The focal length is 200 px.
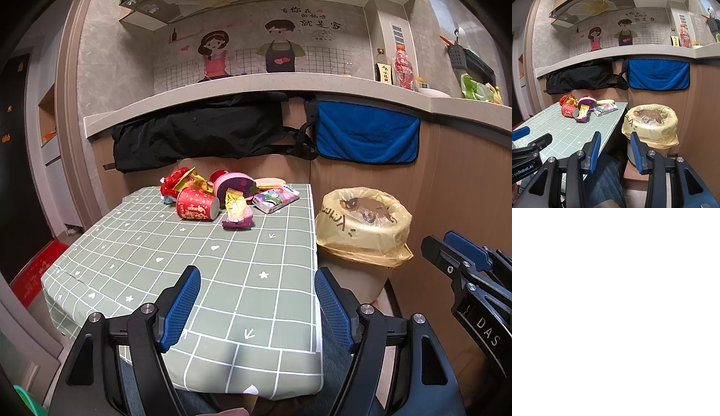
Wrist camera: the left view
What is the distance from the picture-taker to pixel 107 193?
0.758 metres

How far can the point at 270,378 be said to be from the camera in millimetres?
152

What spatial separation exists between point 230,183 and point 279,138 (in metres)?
0.204

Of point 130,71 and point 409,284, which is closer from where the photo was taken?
point 409,284

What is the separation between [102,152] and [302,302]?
0.962 m

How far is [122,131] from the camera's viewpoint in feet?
1.859

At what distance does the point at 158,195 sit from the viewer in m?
0.600

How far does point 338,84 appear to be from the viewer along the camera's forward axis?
405mm

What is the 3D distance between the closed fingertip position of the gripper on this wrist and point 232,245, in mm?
224

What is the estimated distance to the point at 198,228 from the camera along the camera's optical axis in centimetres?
40.4

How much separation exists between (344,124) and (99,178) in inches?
41.20

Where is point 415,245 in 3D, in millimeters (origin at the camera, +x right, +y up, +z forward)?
(576, -104, 537)

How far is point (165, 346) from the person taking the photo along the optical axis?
59mm

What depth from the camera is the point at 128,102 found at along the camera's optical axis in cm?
81.3

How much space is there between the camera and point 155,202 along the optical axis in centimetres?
55.3

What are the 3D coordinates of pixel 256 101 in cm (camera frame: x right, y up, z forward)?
(0.1, 31.7, 47.7)

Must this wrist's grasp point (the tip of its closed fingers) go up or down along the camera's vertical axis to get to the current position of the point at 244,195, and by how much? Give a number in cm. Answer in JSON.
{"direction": "up", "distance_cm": 8.7}

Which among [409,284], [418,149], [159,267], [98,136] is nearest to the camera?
[159,267]

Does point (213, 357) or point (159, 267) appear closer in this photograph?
point (213, 357)

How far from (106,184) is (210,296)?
860 mm

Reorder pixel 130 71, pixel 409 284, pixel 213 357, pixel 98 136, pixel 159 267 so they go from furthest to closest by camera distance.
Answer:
pixel 130 71 > pixel 98 136 > pixel 409 284 > pixel 159 267 > pixel 213 357

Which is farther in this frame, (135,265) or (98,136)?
(98,136)

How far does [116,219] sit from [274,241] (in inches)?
18.13

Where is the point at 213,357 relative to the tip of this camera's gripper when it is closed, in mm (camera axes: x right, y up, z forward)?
(-48, -122, 42)

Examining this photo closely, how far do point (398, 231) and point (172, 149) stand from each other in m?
0.690

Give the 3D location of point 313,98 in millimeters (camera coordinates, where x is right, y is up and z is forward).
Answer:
(153, 321, 448)

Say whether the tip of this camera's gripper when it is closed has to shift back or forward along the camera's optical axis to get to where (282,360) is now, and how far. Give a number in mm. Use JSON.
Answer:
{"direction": "forward", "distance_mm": 39}
